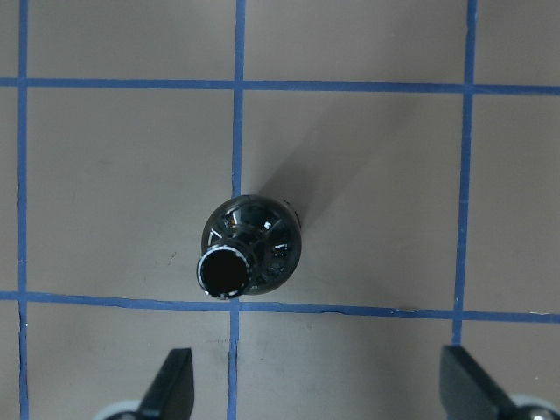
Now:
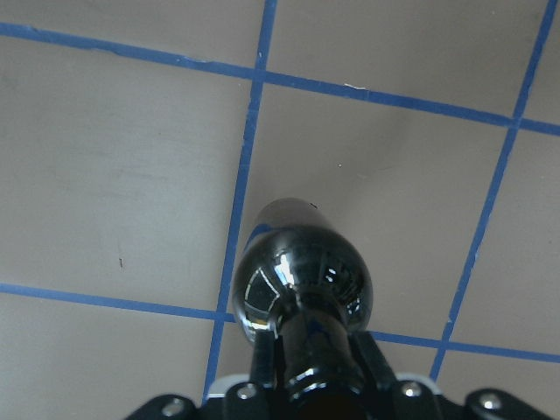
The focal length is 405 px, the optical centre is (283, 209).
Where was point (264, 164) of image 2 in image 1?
hidden
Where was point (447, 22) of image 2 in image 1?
out of view
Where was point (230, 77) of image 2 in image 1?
[434, 319]
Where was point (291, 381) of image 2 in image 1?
moved
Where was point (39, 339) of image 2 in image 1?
out of view
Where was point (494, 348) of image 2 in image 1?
out of view
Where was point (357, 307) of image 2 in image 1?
out of view
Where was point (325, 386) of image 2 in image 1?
moved
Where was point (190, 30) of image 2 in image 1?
[399, 289]
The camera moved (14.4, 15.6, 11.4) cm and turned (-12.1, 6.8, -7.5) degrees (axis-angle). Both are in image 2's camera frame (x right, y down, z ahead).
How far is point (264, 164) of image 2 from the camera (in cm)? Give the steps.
Same point in image 1: hidden, so can't triangulate
Depth by eye: about 37.5 cm
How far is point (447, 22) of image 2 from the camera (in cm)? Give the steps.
Same point in image 1: out of view, so can't triangulate
Depth by eye: about 35.0 cm
